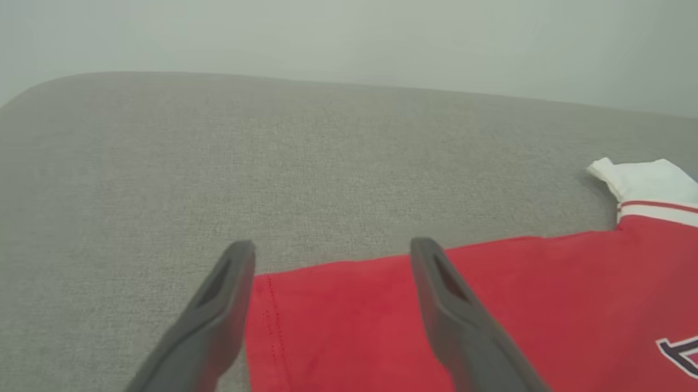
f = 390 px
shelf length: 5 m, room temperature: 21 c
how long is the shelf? 5 m
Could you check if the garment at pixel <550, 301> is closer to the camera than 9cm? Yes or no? No.
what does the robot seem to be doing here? it seems to be getting ready to grab or fold a piece of clothing.
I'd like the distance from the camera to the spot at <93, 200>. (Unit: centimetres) Roughly 24.4cm.
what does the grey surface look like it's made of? woven fabric
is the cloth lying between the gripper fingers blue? no, it's red
